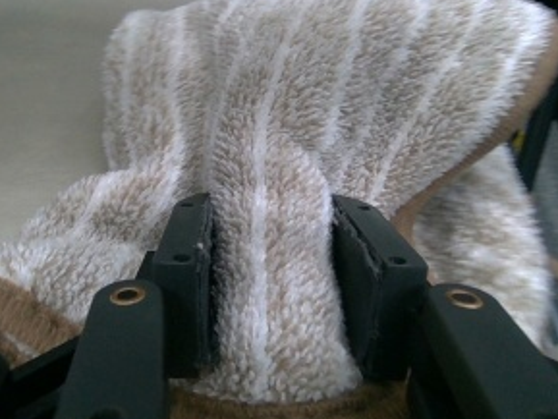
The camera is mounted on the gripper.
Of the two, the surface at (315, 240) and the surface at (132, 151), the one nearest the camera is the surface at (315, 240).
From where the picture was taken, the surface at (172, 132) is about 4.4 inches away.
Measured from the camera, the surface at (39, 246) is 3.5 inches away.
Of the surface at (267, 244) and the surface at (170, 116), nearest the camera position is the surface at (267, 244).
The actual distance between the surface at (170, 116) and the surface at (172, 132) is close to 0.2 inches.
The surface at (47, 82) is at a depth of 5.8 inches.
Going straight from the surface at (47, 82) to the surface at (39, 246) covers 3.4 inches.
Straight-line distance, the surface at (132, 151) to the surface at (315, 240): 2.4 inches.
